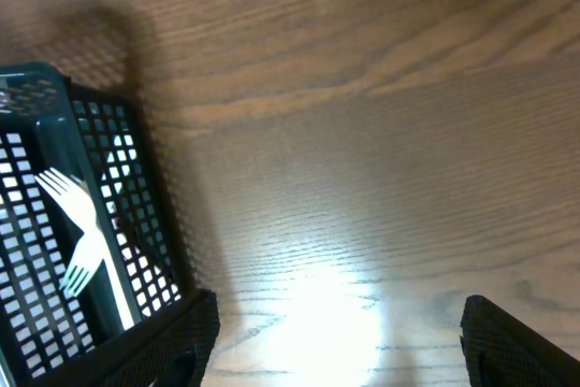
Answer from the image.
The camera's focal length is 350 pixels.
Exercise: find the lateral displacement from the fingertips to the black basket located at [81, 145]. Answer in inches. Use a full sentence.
The TCP must translate sideways to align with the black basket located at [81, 145], by 6.8 inches left.
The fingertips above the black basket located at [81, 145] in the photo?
No.
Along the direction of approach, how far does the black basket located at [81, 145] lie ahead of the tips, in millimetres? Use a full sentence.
Along the gripper's pointing direction, the black basket located at [81, 145] lies ahead of the fingertips by 150 millimetres.
